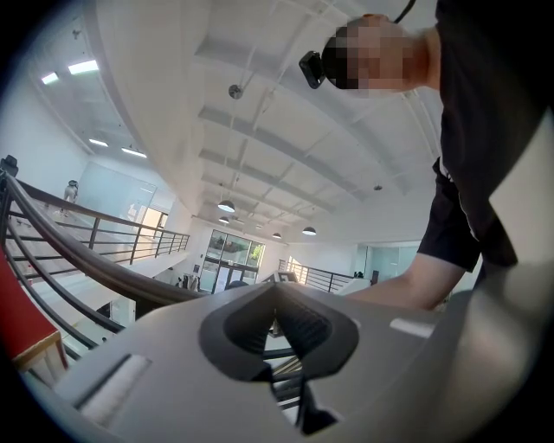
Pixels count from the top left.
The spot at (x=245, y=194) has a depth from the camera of 5.35 m.
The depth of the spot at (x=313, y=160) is 3.14 m.
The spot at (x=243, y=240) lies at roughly 7.03 m from the camera.
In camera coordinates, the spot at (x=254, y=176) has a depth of 4.08 m.
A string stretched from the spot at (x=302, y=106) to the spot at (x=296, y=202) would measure 3.84 m.
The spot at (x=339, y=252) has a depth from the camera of 4.82 m.
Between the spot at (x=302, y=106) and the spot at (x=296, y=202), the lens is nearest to the spot at (x=302, y=106).
